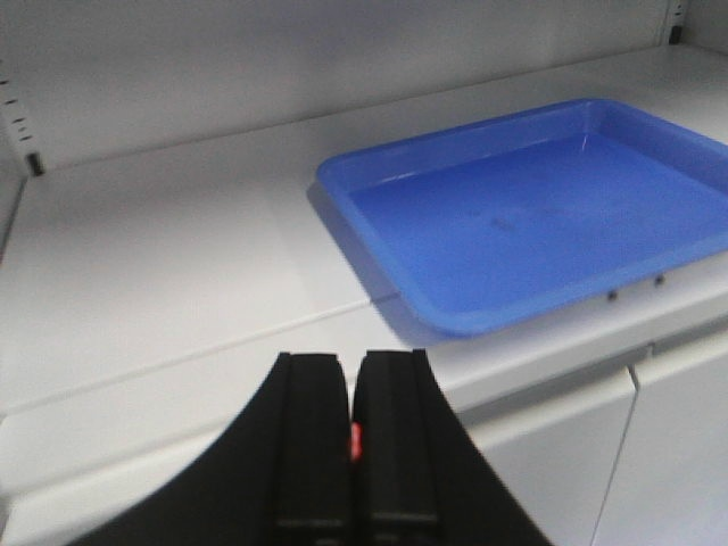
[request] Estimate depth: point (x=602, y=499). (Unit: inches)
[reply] About 18.9 in.
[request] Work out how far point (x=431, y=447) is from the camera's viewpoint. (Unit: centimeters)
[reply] About 8.5 cm.
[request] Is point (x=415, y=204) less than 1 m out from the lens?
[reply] Yep.
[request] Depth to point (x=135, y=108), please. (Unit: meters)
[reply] About 0.619 m.
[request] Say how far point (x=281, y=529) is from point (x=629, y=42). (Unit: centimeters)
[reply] About 88.5 cm.
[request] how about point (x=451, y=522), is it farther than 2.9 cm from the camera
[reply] Yep.
